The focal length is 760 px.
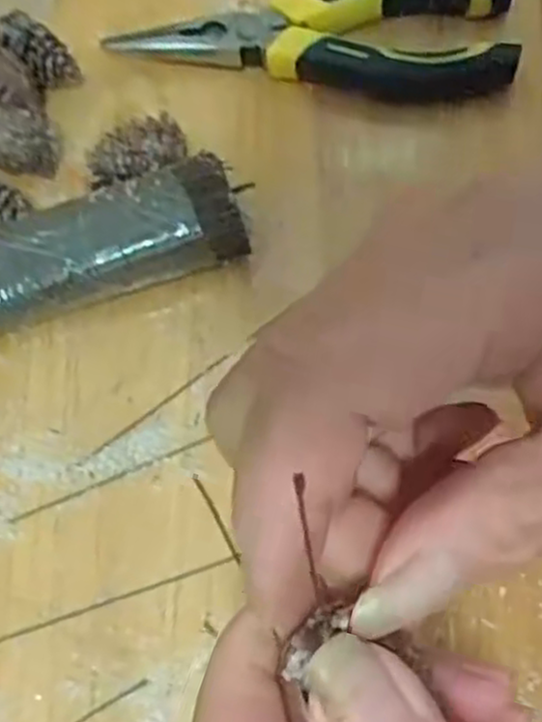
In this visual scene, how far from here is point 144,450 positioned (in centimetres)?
26.9

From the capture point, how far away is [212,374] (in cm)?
28.0

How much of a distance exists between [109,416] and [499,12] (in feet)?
0.74

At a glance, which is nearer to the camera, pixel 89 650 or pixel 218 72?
pixel 89 650

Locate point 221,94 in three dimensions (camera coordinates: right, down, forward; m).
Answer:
(-0.019, -0.107, 0.332)

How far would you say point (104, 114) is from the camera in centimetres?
33.5

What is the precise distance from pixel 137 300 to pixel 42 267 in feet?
0.12

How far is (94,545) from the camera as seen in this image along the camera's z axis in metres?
0.26

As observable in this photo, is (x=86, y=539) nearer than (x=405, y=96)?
Yes

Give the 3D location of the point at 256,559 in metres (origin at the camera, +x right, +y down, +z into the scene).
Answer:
(-0.002, 0.032, 0.119)

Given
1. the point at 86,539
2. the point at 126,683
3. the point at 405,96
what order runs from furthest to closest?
the point at 405,96
the point at 86,539
the point at 126,683

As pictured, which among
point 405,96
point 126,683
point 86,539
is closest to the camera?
point 126,683

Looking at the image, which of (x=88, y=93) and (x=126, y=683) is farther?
(x=88, y=93)

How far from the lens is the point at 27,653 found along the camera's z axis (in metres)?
0.24

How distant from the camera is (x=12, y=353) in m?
0.29

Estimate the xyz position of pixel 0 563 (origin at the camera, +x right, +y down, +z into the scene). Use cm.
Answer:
(-9.1, 6.9, 25.8)

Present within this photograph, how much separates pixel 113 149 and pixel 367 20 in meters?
0.12

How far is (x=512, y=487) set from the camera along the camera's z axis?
12.2 cm

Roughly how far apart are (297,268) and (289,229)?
0.02 metres

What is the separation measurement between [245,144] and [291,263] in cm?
5.8

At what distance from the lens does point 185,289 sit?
296 millimetres

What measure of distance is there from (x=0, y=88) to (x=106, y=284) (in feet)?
0.30

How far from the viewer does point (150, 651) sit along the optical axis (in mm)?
238
